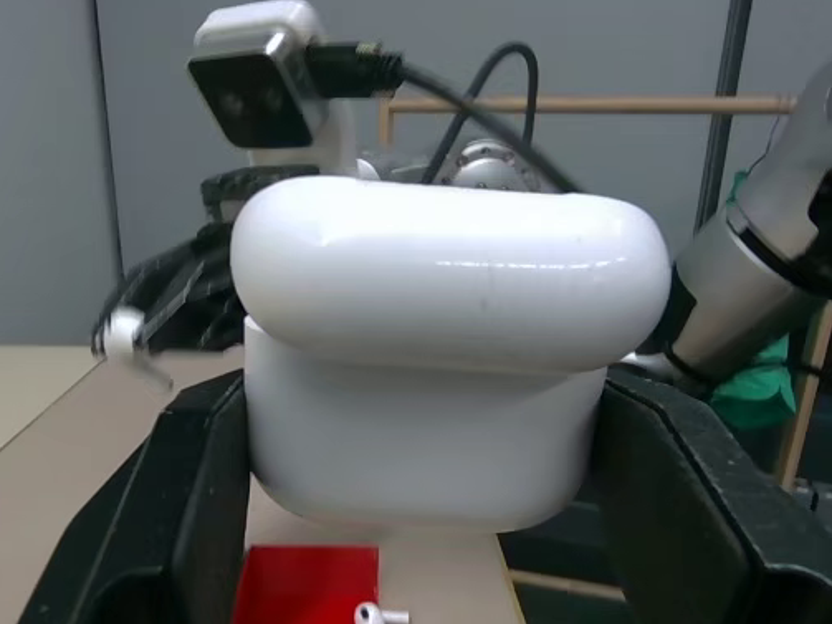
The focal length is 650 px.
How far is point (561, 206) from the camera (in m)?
0.076
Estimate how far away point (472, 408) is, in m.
0.086
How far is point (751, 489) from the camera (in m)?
0.064
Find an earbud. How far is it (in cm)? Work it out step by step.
Pixel: (372, 618)
Opposite edges: (354, 622), (409, 622)
Apparent size = 409 - 354 = 55 px
Real size: about 2.9 cm
Distance from the camera = focal length * real size / apparent size = 650 * 2.9 / 55 = 34.3 cm
